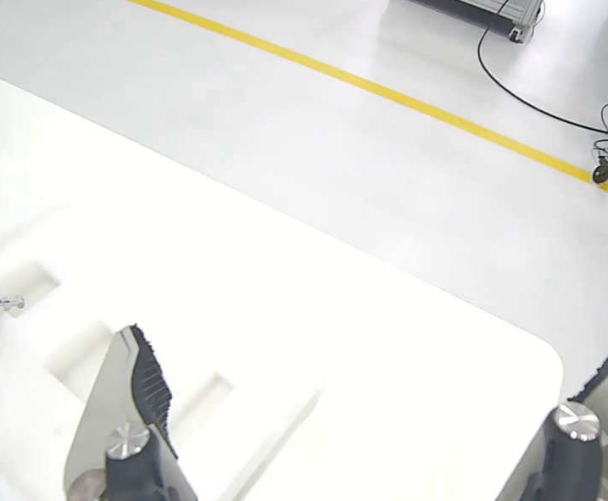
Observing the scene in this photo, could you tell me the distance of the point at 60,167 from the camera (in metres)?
0.493

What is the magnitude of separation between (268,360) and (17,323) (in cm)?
19.5

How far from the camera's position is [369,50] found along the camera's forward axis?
222.6 centimetres

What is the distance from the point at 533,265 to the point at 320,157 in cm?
86.0

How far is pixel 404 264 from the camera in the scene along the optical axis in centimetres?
125.2

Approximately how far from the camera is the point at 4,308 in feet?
1.137

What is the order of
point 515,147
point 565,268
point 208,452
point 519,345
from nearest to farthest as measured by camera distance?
point 208,452, point 519,345, point 565,268, point 515,147

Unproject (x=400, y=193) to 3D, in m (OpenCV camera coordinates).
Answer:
(0.334, -0.200, 1.474)

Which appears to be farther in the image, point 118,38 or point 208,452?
point 118,38

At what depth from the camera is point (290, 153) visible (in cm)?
158.4

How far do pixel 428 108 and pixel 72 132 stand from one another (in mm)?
1661

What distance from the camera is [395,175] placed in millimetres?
1537

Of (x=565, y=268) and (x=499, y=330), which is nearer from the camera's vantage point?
(x=499, y=330)

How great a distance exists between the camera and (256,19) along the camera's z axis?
2.359 metres

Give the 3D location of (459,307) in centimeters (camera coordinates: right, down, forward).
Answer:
(15.4, 5.8, 39.6)

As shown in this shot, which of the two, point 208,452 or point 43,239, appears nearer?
point 208,452

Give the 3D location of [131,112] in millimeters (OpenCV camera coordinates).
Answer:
(-656, -512, 1714)

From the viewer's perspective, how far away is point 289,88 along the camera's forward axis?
1899mm

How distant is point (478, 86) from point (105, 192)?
6.893 feet

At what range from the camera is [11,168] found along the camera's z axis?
489 millimetres

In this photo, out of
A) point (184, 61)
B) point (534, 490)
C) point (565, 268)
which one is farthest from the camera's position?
point (184, 61)

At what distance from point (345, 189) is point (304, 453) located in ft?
4.032

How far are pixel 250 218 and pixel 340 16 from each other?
242.8 cm
